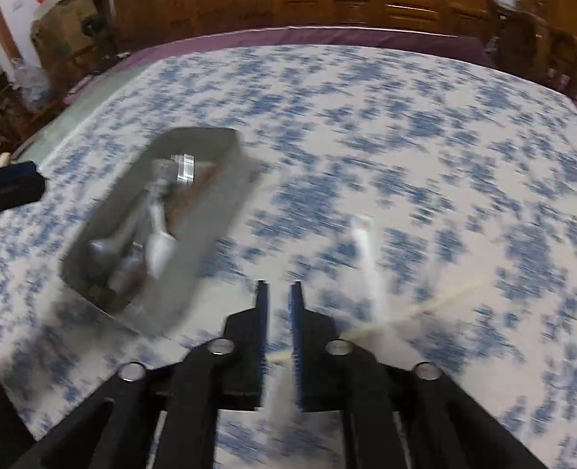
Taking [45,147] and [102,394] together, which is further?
[45,147]

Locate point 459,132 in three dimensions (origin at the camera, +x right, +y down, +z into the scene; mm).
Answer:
(219, -126, 303)

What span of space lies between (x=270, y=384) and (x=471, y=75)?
0.563m

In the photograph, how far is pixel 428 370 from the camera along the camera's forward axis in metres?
0.067

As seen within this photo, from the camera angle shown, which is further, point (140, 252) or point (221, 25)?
point (221, 25)

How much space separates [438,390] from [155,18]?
6.235ft

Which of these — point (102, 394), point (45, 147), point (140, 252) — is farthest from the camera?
point (45, 147)

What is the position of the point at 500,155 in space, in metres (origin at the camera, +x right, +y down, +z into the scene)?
(0.260, -0.092, 0.273)

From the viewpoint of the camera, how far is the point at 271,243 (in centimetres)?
25.5

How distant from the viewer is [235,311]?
22.2 centimetres

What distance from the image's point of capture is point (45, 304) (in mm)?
248

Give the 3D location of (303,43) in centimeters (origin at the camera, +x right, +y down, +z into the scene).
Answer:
(5.8, -65.5, 83.4)

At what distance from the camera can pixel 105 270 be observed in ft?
0.829

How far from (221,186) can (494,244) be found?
0.253 m

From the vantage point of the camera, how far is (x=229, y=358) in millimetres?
75

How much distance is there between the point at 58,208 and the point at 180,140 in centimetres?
25.2

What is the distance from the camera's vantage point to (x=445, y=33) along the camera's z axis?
79.4 cm

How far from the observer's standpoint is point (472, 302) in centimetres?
19.1

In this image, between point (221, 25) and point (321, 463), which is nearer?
point (321, 463)

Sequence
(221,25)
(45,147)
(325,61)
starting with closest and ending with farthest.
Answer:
(325,61) → (45,147) → (221,25)

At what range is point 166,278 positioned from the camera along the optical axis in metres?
0.198

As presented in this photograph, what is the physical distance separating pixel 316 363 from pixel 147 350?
194mm

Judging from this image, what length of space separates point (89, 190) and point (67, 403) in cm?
30.4
